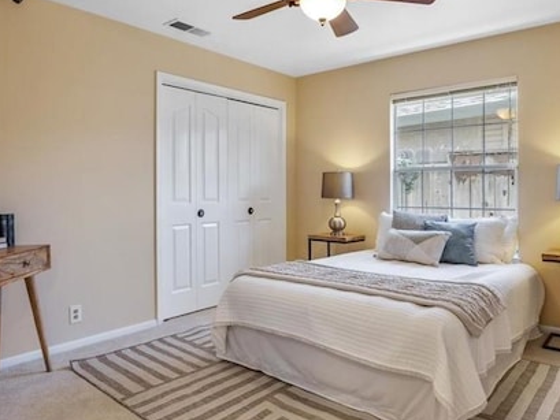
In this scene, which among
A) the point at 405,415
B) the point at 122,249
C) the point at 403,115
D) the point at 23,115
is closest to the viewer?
the point at 405,415

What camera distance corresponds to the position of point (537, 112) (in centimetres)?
339

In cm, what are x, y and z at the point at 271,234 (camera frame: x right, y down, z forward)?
(-8, 28, 495)

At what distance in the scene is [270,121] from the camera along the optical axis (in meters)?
4.87

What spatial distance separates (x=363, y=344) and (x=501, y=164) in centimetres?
239

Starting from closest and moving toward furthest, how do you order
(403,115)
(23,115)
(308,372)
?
(308,372) → (23,115) → (403,115)

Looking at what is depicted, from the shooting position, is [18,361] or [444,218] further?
[444,218]

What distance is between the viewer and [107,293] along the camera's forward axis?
3500mm

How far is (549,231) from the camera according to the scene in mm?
3362

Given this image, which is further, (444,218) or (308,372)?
(444,218)

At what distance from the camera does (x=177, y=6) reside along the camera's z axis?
316cm

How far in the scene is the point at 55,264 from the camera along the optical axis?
3.19 m

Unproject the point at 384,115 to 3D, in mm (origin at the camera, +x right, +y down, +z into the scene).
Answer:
(1097, -995, 4358)

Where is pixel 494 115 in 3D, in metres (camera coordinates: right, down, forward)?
(1.94, -0.85, 3.68)

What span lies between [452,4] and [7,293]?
3715 mm

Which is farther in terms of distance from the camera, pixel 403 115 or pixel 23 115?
pixel 403 115

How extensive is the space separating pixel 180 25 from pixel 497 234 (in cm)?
314

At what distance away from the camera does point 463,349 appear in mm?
1983

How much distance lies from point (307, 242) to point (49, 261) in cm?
289

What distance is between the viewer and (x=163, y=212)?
3860 millimetres

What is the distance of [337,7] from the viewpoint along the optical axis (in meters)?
2.19

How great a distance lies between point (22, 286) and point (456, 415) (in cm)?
282

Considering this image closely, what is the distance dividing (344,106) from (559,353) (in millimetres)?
3058
